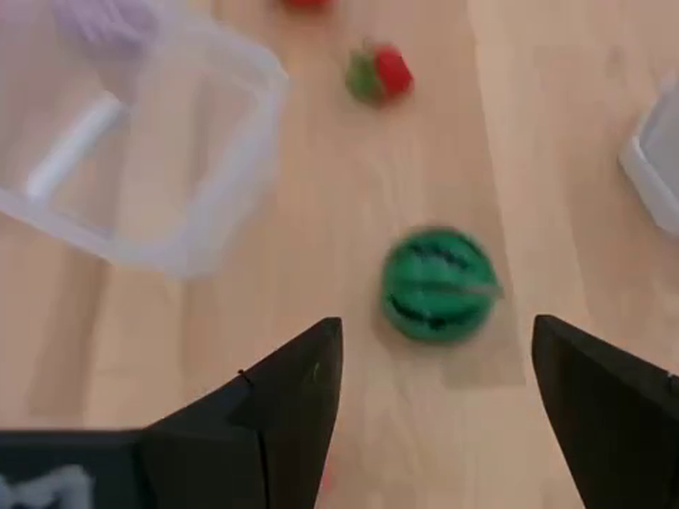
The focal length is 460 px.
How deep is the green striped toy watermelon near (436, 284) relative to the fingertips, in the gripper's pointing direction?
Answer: 98 millimeters
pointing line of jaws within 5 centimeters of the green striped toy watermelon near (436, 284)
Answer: yes
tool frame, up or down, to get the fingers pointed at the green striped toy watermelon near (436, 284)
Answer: down
